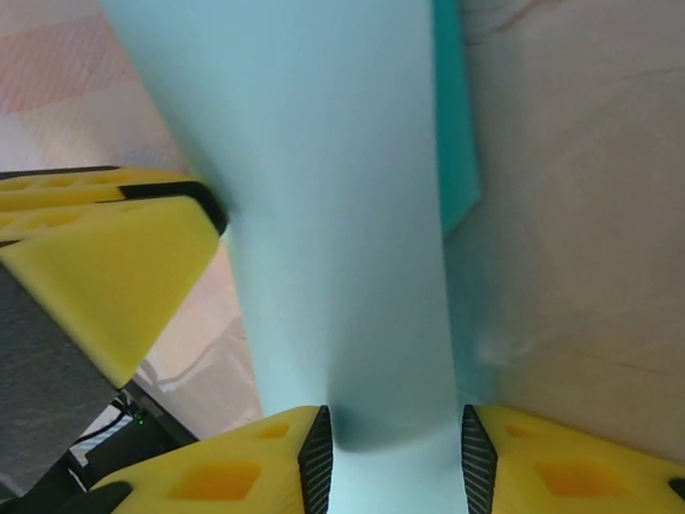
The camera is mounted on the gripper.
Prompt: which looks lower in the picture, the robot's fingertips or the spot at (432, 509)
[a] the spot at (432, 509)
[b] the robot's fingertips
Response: a

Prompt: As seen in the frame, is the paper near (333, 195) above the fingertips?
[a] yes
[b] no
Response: a

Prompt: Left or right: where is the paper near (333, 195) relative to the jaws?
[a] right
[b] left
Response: b

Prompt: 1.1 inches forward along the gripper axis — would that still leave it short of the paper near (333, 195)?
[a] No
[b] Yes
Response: a

